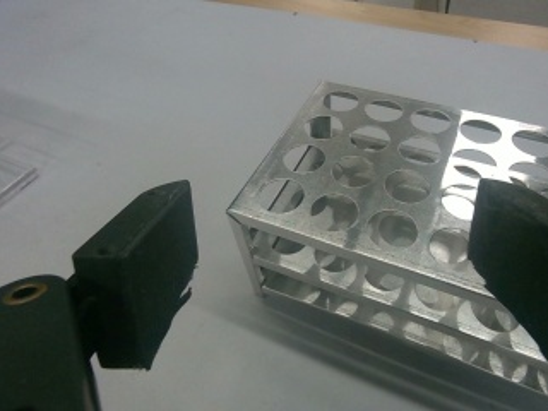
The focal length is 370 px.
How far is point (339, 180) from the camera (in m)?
0.158
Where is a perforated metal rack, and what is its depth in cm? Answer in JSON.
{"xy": [350, 209], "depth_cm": 14.6}
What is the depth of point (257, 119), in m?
0.307
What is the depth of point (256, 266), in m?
0.181
